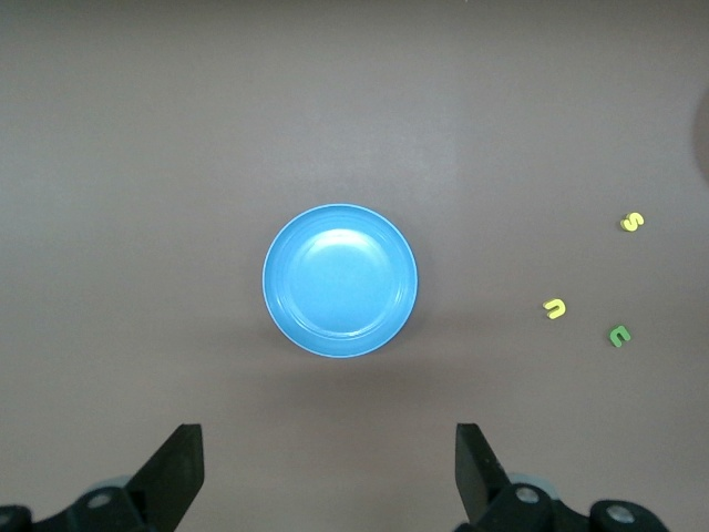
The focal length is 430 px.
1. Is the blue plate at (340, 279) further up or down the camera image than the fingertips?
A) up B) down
A
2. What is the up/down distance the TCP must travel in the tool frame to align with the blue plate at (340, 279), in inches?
Up by 0.6 inches.
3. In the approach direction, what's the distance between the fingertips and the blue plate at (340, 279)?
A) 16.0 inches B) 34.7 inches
A
